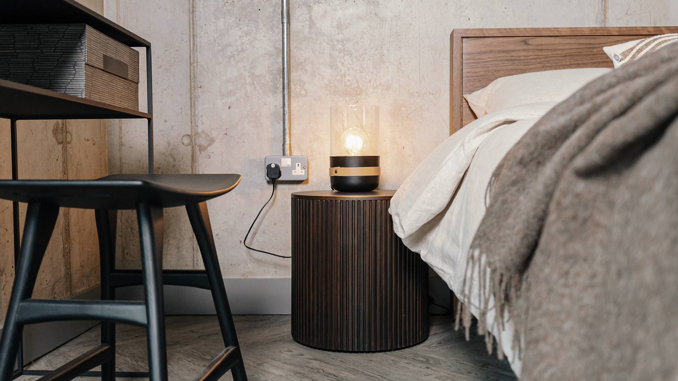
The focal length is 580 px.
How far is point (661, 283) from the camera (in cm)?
64.2
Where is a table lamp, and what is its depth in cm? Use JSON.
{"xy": [354, 148], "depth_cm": 197.3}
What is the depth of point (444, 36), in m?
2.099
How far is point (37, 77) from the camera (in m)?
1.335
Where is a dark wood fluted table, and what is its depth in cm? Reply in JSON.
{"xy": [354, 275], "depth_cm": 171.6}
